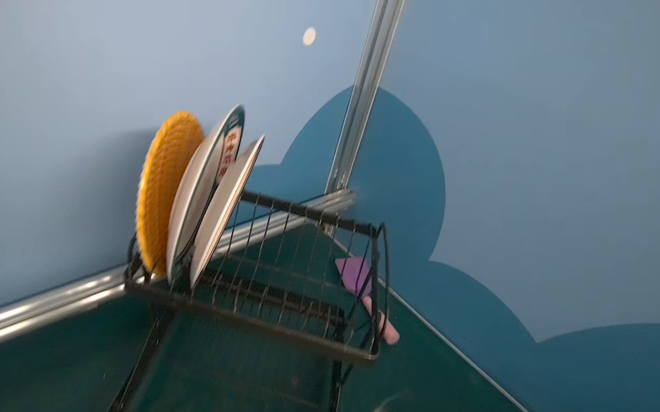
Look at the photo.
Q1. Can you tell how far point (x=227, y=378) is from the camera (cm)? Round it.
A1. ~50 centimeters

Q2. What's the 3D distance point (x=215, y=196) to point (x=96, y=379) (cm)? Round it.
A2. ~36 centimeters

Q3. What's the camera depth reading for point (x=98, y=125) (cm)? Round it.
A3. ~41 centimeters

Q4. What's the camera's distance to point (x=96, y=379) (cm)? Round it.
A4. ~44 centimeters

